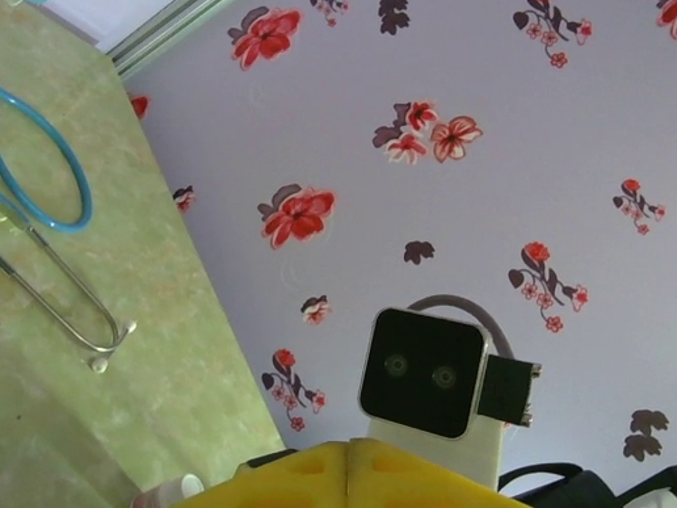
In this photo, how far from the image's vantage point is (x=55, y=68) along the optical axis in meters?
0.63

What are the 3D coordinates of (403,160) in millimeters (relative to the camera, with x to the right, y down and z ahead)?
(89, -127, 714)

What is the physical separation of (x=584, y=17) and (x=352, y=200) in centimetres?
37.7

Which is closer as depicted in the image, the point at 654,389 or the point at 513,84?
the point at 654,389

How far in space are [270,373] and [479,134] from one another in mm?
440

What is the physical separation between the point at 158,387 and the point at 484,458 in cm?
39.0

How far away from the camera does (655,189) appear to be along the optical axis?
628 millimetres

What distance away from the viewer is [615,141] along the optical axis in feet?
2.11

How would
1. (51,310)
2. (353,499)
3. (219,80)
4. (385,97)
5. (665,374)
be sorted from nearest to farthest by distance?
(353,499) < (51,310) < (665,374) < (385,97) < (219,80)

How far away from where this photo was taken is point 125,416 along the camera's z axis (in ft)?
1.42

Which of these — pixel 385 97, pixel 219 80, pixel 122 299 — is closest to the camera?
pixel 122 299

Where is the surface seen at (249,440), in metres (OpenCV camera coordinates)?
(-0.101, 0.214, 0.582)

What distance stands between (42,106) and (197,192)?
265 mm

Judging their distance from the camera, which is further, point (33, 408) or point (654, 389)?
point (654, 389)

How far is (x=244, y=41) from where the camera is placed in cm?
79.0

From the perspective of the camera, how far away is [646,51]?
64.0 cm

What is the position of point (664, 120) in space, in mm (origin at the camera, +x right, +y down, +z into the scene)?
(399, -164, 630)

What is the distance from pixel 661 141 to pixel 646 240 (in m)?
0.12

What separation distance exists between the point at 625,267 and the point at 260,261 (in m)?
0.49

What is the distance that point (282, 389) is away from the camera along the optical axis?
734 millimetres

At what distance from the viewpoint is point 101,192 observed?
0.58m

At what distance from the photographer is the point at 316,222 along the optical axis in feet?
2.43
